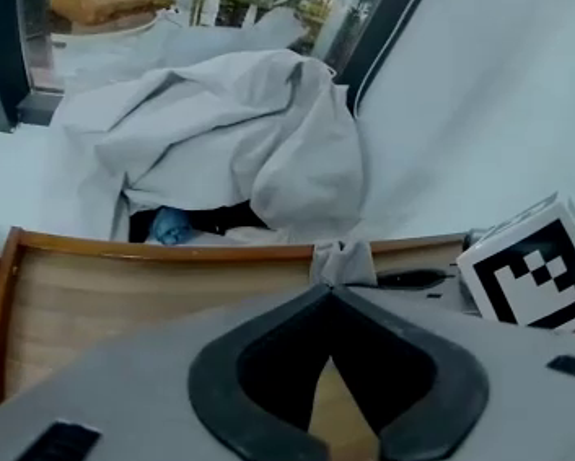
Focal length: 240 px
Q: Estimate depth: the spot at pixel <282, 199>. Use centimetres. Number only.
A: 38.5
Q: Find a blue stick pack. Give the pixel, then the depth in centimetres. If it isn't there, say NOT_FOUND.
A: NOT_FOUND
Q: From where the camera is, is the spot at pixel <152, 106> the more distant one compared to the spot at pixel <162, 336>?
A: yep
